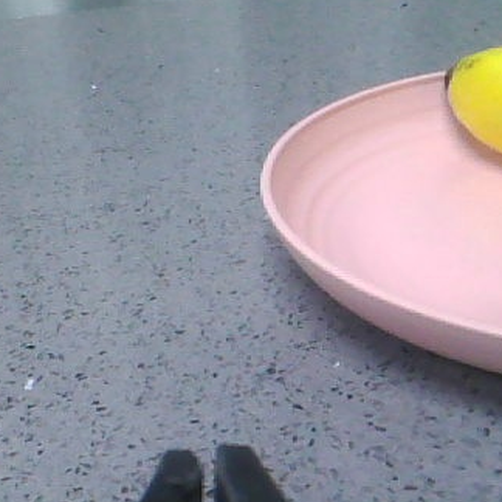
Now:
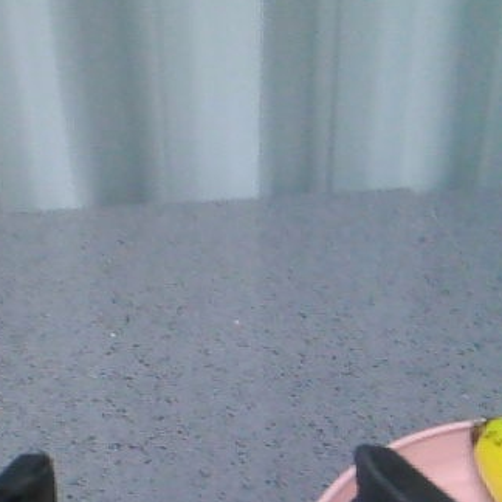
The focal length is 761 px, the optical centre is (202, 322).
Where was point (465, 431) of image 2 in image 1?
[439, 80]
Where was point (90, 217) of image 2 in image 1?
[69, 19]
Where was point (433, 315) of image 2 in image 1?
[414, 50]
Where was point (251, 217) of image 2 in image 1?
[232, 6]
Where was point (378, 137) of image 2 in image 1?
out of view
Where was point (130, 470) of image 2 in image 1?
[113, 162]
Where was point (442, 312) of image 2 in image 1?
[423, 47]
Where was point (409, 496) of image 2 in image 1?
on the gripper
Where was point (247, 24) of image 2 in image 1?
out of view
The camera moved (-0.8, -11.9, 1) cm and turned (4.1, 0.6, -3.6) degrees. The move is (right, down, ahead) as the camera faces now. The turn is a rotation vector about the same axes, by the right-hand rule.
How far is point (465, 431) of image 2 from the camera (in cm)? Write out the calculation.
In image 1: (439, 80)
Lens distortion: small
With the camera's turn undone = (439, 80) rotated by (-4.1, -0.6, 3.6) degrees = (439, 154)
Disparity in y = 154 - 431 = -277 px
Pixels from centre = 154 - 322 = -168 px
Depth = (focal length * move down - pixels from centre * move ahead) / disparity = (761 * (-11.9) - (-168) * 1) / (-277) = (-9055.9 - (-168)) / (-277) = -8887.9 / (-277) = 32.1 cm
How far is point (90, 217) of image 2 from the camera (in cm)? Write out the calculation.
In image 1: (69, 19)
Lens distortion: small
With the camera's turn undone = (69, 19) rotated by (-4.1, -0.6, 3.6) degrees = (81, 72)
Disparity in y = 72 - 217 = -145 px
Pixels from centre = 72 - 322 = -250 px
Depth = (focal length * move down - pixels from centre * move ahead) / disparity = (761 * (-11.9) - (-250) * 1) / (-145) = (-9055.9 - (-250)) / (-145) = -8805.9 / (-145) = 60.7 cm
